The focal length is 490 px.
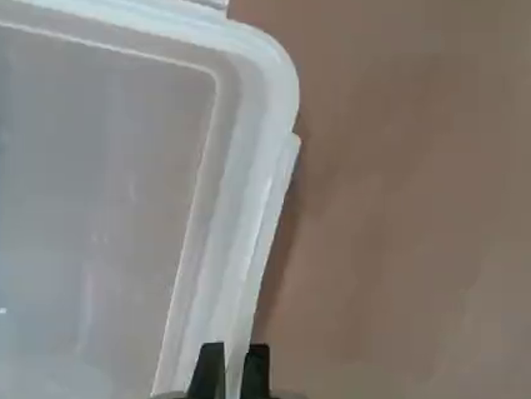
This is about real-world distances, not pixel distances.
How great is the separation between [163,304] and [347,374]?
0.109m

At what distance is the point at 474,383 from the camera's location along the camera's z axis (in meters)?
0.279

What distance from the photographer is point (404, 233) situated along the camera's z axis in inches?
9.62

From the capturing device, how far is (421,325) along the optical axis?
263mm

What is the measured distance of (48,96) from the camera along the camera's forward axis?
206 mm

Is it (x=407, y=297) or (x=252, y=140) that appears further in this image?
(x=407, y=297)

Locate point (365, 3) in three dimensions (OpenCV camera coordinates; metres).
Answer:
(0.043, -0.085, 0.208)

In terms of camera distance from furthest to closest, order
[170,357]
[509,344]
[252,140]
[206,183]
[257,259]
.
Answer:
[509,344] → [170,357] → [206,183] → [252,140] → [257,259]

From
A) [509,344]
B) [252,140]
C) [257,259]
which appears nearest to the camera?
[257,259]

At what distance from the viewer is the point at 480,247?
251 millimetres

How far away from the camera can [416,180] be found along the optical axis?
236mm

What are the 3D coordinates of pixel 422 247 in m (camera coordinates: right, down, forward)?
(0.081, 0.025, 0.248)

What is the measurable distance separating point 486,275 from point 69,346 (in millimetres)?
220

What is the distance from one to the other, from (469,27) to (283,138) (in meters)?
0.120

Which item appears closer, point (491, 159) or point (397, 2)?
point (397, 2)

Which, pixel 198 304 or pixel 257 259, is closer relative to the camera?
pixel 257 259

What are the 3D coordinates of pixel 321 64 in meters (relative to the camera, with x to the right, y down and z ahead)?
(0.025, -0.060, 0.214)

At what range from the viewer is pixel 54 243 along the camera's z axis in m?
0.227

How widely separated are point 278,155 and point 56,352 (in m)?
0.169

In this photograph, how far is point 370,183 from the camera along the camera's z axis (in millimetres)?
234

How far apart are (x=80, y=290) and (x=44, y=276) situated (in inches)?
0.71

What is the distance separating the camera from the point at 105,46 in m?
0.201
